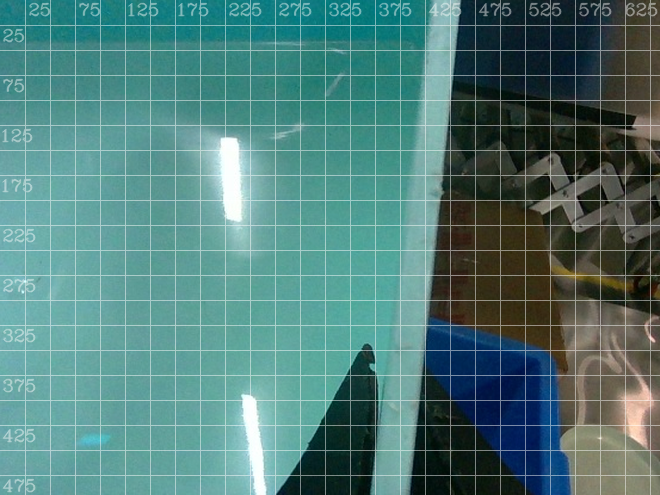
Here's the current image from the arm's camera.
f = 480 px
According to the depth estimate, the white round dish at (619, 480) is 76.1 centimetres from the camera.
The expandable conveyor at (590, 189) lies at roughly 109.2 centimetres from the camera.
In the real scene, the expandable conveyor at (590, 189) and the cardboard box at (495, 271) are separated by 40.6 centimetres, point to point.
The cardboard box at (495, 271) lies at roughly 88.4 centimetres from the camera.
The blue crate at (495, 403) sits 51.5 centimetres from the camera.
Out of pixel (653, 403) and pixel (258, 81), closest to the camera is pixel (258, 81).
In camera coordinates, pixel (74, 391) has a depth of 16.5 centimetres.
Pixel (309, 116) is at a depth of 16.9 centimetres.
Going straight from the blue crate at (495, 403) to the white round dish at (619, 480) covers 44.1 centimetres.
